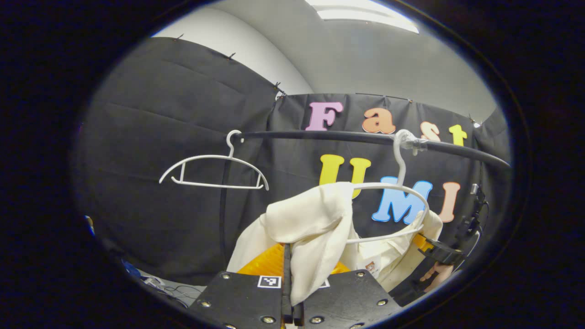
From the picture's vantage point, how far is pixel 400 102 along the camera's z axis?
783 mm

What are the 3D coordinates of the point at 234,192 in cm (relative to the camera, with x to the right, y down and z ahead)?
(-45.5, 23.6, 107.1)

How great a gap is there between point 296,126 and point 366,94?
0.676m

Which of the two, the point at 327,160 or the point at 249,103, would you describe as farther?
the point at 249,103

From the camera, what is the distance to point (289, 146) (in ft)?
3.681

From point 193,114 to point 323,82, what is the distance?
2364mm

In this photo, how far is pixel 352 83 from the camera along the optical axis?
6.596ft

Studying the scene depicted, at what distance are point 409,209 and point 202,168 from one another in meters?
1.358

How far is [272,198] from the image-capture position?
1057 mm

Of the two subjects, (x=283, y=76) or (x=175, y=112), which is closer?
(x=175, y=112)

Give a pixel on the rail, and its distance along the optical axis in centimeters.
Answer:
(347, 136), 25.6 centimeters

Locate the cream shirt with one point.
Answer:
(315, 224)

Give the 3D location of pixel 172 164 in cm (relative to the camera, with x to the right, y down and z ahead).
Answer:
(-75.4, -1.2, 68.7)

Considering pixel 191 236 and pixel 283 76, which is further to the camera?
pixel 283 76

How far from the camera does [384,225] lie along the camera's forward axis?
26.34 inches

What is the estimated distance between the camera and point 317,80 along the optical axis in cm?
222.9

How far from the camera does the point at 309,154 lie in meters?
1.038

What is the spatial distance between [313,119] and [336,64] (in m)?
1.611

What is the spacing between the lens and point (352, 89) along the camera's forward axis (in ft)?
7.122
